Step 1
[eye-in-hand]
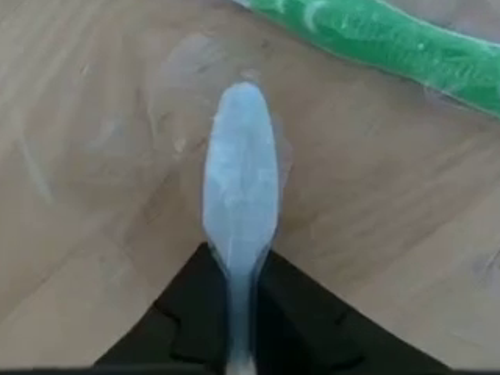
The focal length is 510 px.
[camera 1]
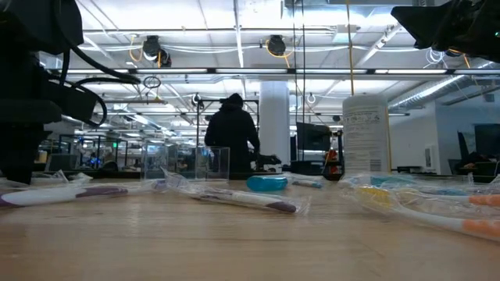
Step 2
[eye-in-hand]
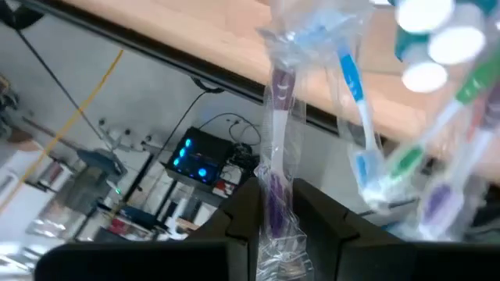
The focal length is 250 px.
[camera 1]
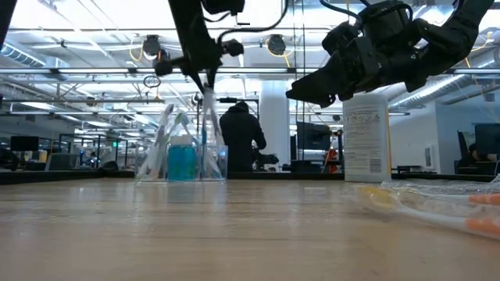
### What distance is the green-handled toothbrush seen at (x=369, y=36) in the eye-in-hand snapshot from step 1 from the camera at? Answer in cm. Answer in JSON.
{"estimate_cm": 10}

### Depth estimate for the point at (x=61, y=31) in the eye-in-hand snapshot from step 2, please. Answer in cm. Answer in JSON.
{"estimate_cm": 189}

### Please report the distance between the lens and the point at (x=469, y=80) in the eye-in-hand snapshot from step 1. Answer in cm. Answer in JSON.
{"estimate_cm": 10}

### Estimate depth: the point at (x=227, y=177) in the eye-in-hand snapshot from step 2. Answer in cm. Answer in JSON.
{"estimate_cm": 263}

